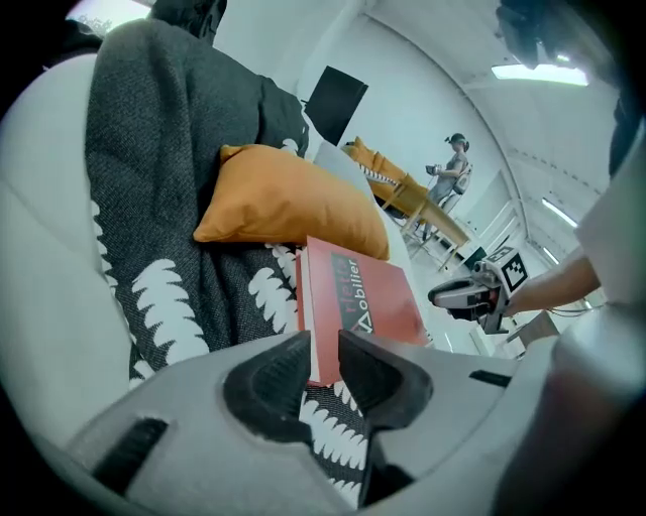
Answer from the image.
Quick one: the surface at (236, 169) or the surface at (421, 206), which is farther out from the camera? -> the surface at (421, 206)
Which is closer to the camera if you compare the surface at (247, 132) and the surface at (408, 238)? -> the surface at (247, 132)
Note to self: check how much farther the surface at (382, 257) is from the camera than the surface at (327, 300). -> 17.7 centimeters
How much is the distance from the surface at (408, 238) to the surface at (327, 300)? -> 194.1 centimeters
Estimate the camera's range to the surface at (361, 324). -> 16.6 centimeters
